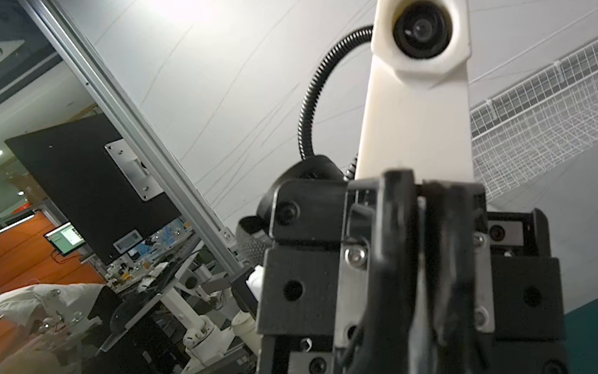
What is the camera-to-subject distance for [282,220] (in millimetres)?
141

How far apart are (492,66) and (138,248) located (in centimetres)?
68.7

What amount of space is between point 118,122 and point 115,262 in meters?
0.219

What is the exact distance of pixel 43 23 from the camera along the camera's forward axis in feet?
2.378

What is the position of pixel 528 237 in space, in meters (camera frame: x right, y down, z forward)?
(0.083, 0.017, 0.129)

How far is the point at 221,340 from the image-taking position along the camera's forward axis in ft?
4.537

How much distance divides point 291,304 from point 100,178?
75.9cm

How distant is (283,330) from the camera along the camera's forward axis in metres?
0.134

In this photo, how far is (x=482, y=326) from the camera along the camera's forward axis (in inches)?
4.12

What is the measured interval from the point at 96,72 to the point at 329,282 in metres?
0.696

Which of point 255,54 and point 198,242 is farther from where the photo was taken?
point 198,242

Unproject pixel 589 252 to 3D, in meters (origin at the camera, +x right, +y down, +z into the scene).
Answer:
(0.534, 0.116, 0.618)

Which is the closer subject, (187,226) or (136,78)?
(136,78)

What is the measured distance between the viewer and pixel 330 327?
130mm

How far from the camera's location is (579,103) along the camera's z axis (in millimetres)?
539

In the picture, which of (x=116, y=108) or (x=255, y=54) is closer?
(x=255, y=54)

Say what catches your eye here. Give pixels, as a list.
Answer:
- thin silver key [421, 346]

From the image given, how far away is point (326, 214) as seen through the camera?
134 millimetres
